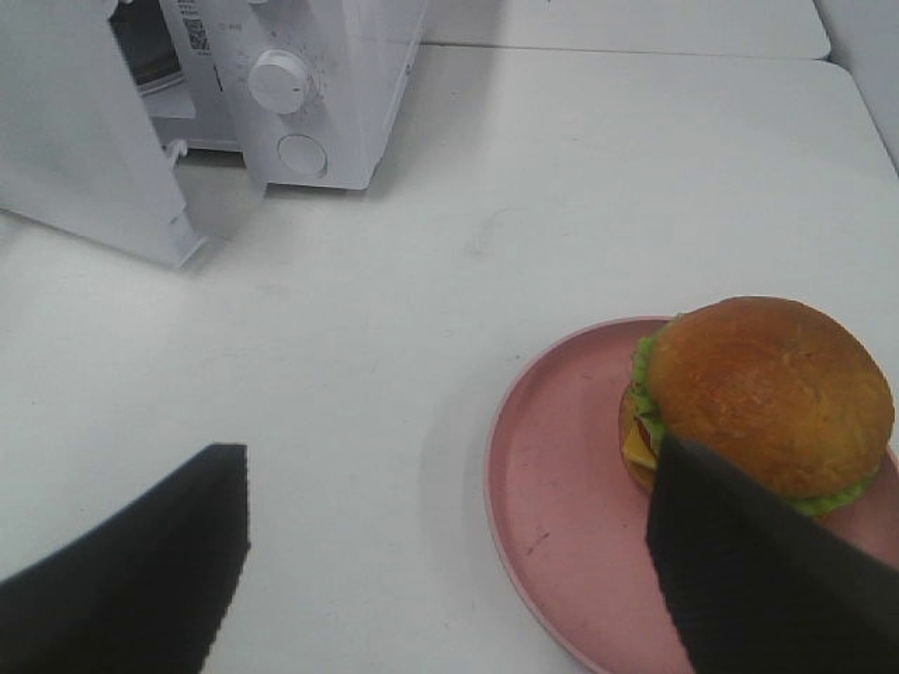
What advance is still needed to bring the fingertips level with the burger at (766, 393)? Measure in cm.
17cm
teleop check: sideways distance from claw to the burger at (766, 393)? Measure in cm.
14cm to the right
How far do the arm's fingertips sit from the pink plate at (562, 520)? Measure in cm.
27cm
